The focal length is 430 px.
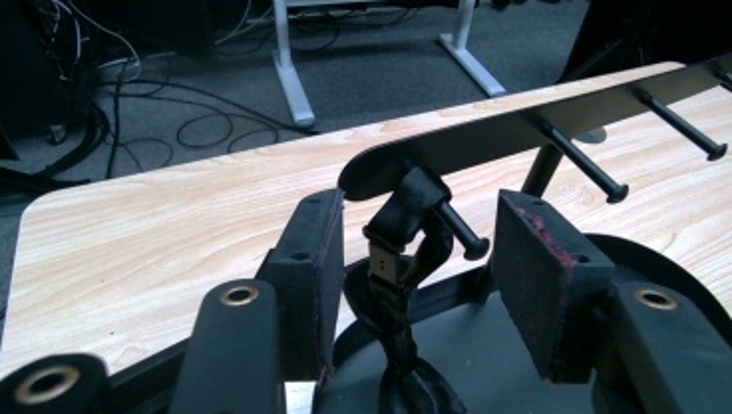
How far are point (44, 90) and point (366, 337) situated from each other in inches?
54.13

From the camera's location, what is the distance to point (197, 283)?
32.8cm

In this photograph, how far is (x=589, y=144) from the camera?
0.46 m

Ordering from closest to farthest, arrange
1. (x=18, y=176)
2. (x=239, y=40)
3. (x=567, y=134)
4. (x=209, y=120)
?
(x=567, y=134)
(x=18, y=176)
(x=209, y=120)
(x=239, y=40)

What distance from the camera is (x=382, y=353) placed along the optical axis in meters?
0.30

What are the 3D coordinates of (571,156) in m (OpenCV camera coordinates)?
(0.079, -0.019, 0.162)

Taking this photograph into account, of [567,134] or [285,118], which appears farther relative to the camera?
[285,118]

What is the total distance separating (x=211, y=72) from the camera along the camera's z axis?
5.334 ft

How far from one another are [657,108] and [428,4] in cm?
203.2

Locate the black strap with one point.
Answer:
[406, 261]

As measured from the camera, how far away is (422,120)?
474 millimetres

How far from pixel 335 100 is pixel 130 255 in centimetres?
127.0

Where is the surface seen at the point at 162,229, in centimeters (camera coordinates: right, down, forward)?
(-16.8, 1.9, 36.0)

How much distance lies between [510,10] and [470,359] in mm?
2221

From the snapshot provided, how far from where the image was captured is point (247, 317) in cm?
6.4

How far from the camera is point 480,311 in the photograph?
32.0cm

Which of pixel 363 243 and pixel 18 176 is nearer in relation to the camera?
pixel 363 243

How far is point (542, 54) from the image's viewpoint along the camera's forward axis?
1848 mm
